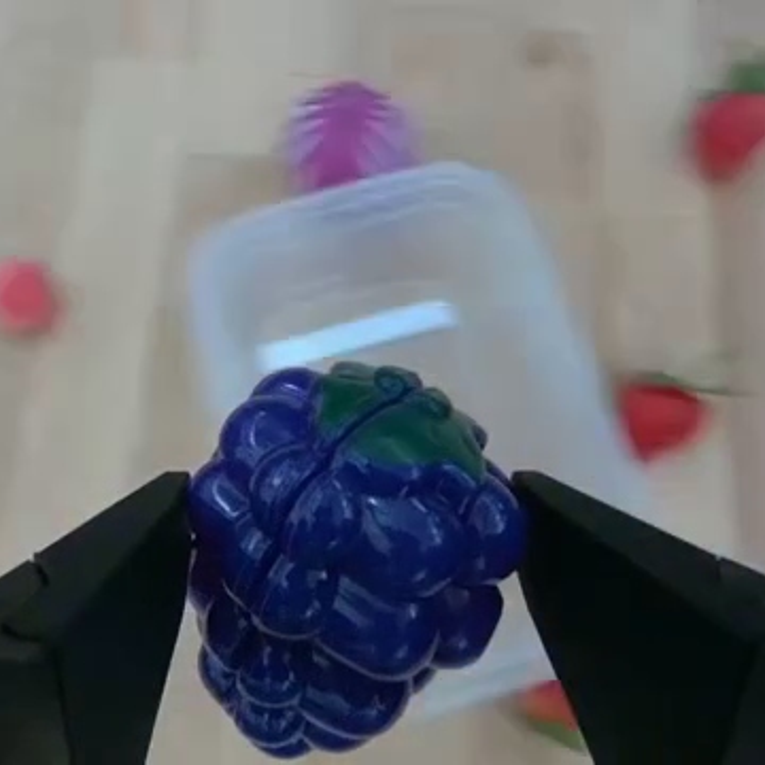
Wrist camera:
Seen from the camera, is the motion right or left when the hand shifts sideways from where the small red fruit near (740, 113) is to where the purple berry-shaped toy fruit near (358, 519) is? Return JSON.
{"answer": "left"}

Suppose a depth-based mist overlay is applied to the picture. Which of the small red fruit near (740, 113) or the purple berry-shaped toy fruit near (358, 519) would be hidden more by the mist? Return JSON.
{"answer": "the small red fruit"}

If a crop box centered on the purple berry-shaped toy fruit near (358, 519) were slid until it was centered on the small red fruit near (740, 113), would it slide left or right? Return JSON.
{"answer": "right"}

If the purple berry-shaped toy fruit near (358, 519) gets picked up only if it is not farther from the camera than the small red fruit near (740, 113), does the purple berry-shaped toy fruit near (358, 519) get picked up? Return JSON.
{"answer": "yes"}

